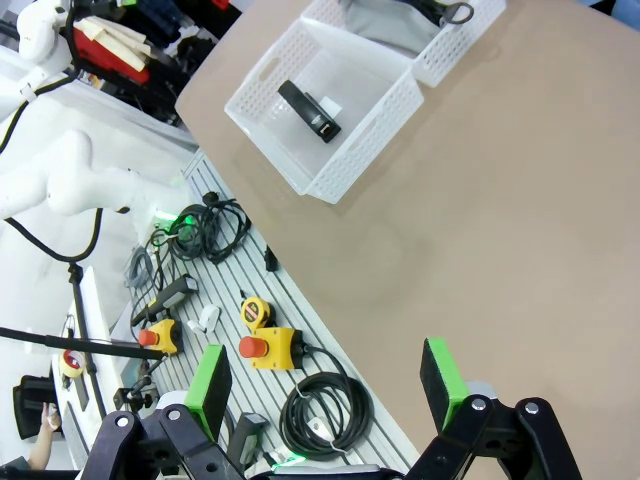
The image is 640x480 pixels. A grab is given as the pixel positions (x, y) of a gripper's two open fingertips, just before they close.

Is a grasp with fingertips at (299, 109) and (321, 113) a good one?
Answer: No

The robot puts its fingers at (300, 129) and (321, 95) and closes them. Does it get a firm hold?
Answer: Yes

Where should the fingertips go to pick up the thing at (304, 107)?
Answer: [[299, 122], [321, 99]]

